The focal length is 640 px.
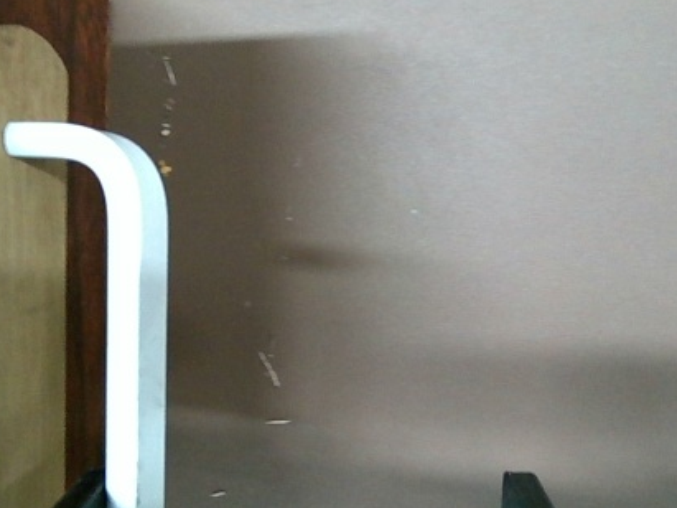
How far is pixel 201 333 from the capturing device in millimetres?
295

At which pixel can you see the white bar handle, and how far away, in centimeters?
(137, 371), 13.1 centimeters

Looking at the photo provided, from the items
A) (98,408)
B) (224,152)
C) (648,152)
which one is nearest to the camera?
(98,408)

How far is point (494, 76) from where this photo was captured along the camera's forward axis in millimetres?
254

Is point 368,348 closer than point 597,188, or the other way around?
point 597,188

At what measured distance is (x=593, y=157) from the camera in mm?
245

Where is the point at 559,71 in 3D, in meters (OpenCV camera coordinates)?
(0.087, -0.072, 0.247)

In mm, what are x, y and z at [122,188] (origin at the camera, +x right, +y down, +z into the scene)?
(-43, -13, 129)

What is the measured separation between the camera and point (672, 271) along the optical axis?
240 mm

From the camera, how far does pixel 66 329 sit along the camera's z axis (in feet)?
0.531

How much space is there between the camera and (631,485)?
0.815 ft

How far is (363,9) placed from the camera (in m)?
0.267

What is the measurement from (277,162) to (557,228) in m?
0.121

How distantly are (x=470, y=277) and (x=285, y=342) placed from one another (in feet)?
0.282

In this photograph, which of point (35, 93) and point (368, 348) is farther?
point (368, 348)

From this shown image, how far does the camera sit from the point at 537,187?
252mm

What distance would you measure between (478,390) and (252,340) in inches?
3.98

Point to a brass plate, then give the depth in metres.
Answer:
[14, 302], 0.147 metres

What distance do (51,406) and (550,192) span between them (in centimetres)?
19.0
